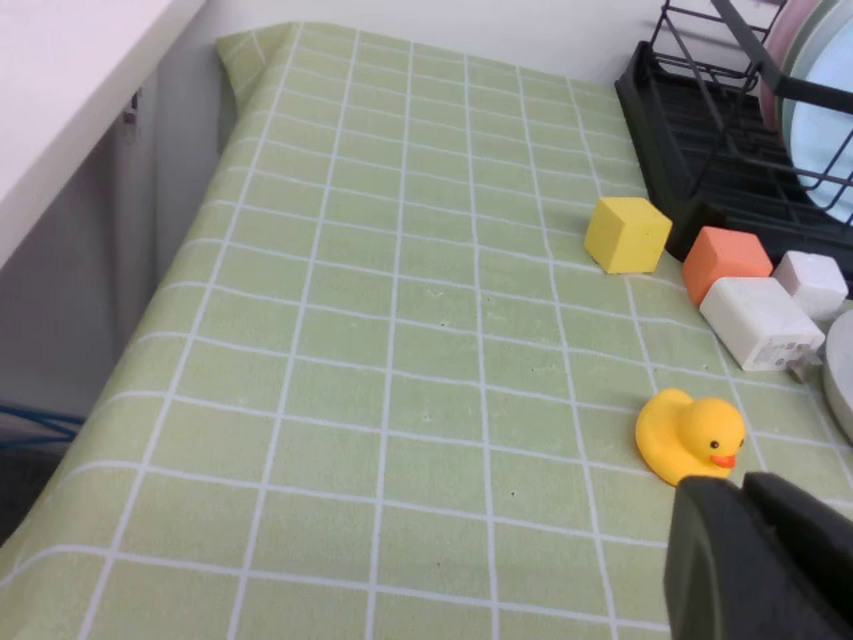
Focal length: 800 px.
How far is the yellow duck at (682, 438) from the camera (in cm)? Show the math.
Physical span ~ 4.7 cm
Edges: (636, 428), (738, 450)
Span in the image = sqrt((738 - 636)**2 + (450 - 428)**2) = 104 px
Distance = focal length * physical span / span in the image = 800 * 4.7 / 104 = 36.2 cm
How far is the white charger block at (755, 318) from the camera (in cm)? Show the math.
Physical span ~ 5.9 cm
Edges: (723, 279), (790, 360)
Span in the image = sqrt((790 - 723)**2 + (360 - 279)**2) = 105 px
Distance = focal length * physical span / span in the image = 800 * 5.9 / 105 = 45.0 cm
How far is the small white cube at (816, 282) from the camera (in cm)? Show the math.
Physical span ~ 4.6 cm
Edges: (786, 253), (839, 305)
Span in the image = sqrt((839 - 786)**2 + (305 - 253)**2) = 74 px
Distance = focal length * physical span / span in the image = 800 * 4.6 / 74 = 49.7 cm
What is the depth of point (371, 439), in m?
0.365
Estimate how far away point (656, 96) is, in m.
0.670
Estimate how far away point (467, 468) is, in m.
0.363
